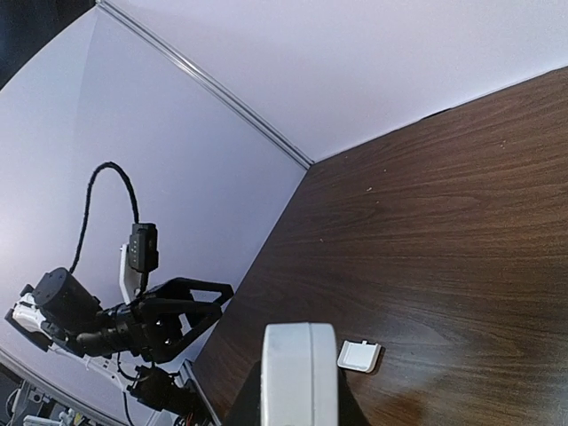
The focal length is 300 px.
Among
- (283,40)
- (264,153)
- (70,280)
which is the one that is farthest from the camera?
(264,153)

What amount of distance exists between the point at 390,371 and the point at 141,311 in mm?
269

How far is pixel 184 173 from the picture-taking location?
2.696 ft

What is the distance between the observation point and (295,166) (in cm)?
100.1

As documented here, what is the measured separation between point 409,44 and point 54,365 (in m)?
1.13

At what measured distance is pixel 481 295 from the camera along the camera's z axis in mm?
259

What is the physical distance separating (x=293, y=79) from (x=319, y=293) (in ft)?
1.72

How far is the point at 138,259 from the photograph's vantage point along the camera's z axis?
29.2cm

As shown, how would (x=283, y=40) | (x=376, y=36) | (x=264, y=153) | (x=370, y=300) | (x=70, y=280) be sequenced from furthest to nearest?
1. (x=264, y=153)
2. (x=283, y=40)
3. (x=376, y=36)
4. (x=370, y=300)
5. (x=70, y=280)

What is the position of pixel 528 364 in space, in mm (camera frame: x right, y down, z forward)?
(205, 130, 176)

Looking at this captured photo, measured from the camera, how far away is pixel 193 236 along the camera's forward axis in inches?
31.97

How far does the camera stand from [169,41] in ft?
2.60

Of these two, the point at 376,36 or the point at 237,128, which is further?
the point at 237,128

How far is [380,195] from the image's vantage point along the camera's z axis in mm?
532

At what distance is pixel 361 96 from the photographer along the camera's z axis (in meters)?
0.65

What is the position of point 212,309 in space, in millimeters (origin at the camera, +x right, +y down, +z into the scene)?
(-74, 96, 277)

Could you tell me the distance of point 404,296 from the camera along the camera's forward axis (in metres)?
0.35

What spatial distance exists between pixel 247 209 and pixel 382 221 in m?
0.50

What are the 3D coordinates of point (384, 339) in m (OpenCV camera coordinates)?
(0.116, 0.154, 0.327)

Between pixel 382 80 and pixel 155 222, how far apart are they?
66.8 centimetres

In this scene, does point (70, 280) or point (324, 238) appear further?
point (324, 238)

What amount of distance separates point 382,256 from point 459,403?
0.25 meters

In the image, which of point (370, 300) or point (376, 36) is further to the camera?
point (376, 36)
